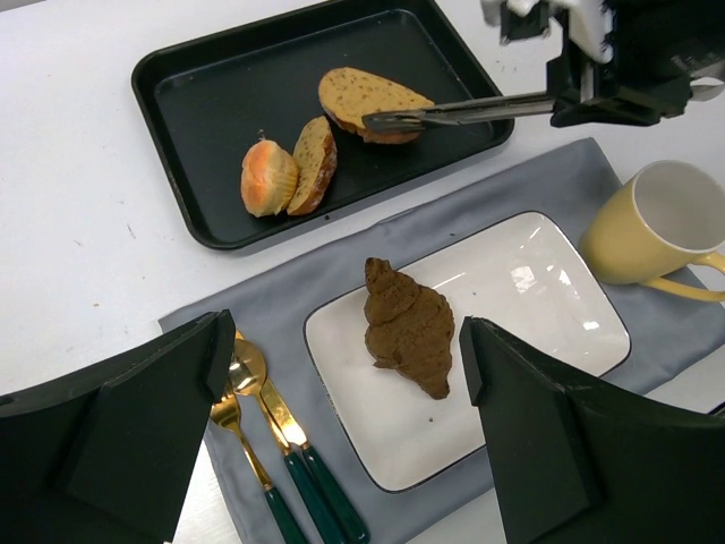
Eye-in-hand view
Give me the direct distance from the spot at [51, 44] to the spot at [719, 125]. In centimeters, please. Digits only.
74.1

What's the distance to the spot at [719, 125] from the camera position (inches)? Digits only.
19.7

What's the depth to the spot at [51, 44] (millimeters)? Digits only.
469

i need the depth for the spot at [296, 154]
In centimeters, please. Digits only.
43.1

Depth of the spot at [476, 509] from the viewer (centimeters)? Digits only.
34.9

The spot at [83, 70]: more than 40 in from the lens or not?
No

